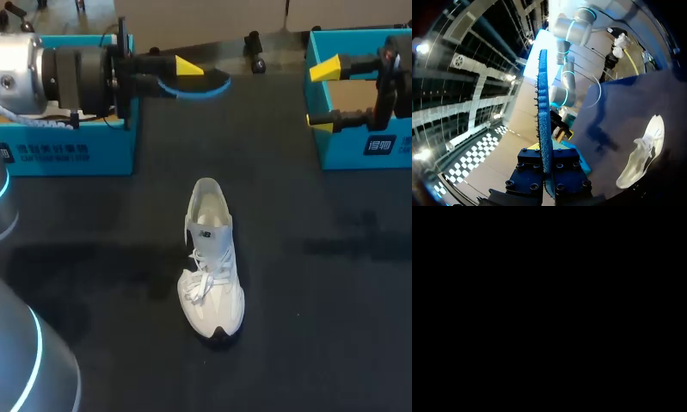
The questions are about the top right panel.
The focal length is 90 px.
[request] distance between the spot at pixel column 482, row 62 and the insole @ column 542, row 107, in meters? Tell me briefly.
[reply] Estimated: 5.18 m.
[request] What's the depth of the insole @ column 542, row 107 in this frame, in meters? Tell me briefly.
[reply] About 0.07 m from the camera.
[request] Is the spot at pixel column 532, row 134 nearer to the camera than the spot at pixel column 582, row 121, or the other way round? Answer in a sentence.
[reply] The spot at pixel column 582, row 121 sits closer.
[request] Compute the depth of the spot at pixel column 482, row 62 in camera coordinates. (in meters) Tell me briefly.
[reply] Close to 3.34 m.
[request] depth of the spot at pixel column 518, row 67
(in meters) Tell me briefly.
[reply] 6.40 m.
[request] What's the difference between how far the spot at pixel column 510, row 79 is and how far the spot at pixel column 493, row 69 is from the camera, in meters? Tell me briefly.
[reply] Approximately 2.05 m.
